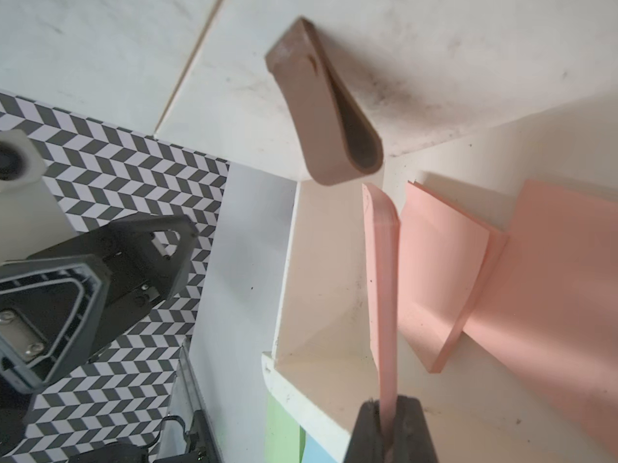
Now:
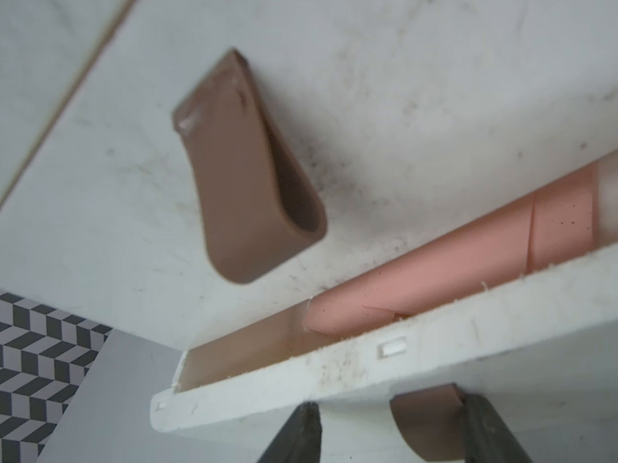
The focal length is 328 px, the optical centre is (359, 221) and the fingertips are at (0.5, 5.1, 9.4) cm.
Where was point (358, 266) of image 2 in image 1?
[419, 144]
